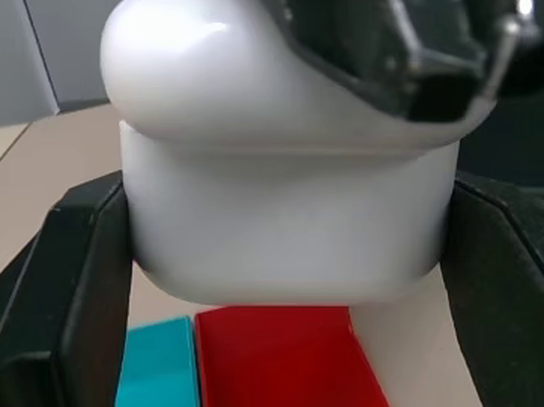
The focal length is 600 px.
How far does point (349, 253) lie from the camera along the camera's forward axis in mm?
86

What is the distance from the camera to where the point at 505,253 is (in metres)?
0.075

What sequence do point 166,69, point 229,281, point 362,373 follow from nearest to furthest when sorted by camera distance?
point 166,69, point 229,281, point 362,373

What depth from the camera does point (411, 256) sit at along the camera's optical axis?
8.7 cm

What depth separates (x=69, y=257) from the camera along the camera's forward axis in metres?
0.069

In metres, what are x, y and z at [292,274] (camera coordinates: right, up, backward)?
(0.003, -0.010, -0.087)

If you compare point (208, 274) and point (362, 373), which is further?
point (362, 373)

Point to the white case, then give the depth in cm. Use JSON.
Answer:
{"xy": [286, 205], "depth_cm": 8.2}

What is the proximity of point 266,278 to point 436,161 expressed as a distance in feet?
0.095

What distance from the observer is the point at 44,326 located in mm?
61

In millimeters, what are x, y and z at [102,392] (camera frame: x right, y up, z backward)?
(-21, -24, -74)

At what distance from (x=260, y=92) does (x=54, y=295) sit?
3.2 cm

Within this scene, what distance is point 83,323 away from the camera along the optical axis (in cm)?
6.4

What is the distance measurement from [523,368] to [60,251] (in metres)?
0.056

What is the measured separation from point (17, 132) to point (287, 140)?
0.647 metres

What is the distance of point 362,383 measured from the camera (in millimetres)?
255

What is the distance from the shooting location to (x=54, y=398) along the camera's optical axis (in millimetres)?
60
